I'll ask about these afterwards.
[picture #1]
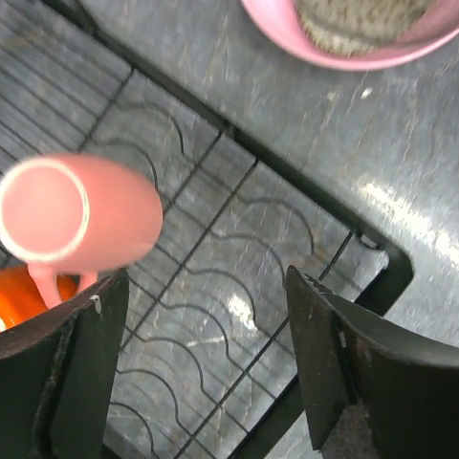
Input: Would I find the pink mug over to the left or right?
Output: Left
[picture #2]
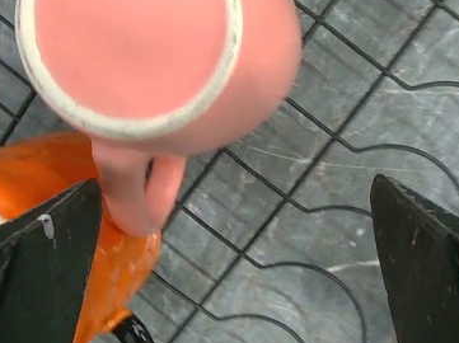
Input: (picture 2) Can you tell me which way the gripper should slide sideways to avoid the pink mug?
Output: Right
